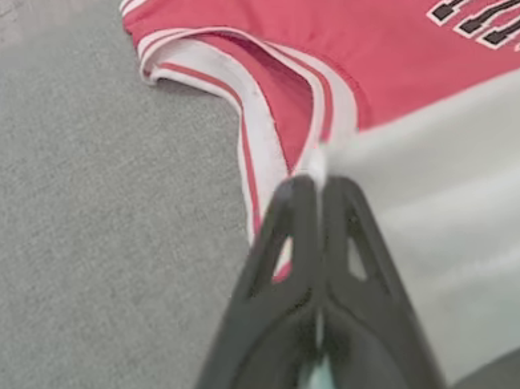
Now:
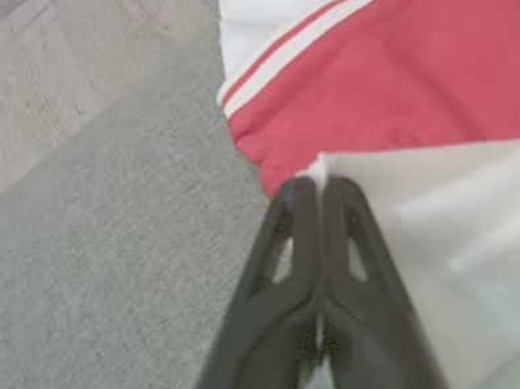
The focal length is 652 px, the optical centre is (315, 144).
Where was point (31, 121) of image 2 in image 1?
out of view
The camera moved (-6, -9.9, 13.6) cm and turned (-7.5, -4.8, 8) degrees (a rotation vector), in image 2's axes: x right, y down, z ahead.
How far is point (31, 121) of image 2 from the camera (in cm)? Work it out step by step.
Same point in image 1: out of view, so can't triangulate
Depth ≈ 87.7 cm
